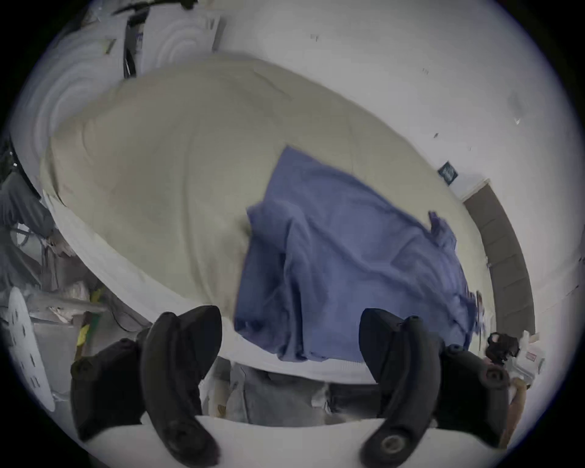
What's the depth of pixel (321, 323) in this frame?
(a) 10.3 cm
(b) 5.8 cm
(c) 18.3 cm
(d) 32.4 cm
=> c
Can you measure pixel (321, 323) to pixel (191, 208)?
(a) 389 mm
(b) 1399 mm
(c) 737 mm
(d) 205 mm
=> d
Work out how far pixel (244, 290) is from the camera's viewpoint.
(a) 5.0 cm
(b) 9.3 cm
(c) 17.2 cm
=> c
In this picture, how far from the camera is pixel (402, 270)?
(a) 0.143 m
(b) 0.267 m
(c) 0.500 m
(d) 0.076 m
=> b
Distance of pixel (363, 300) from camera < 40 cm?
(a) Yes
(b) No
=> a
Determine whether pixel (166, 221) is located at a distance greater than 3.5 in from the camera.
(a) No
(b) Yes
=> b
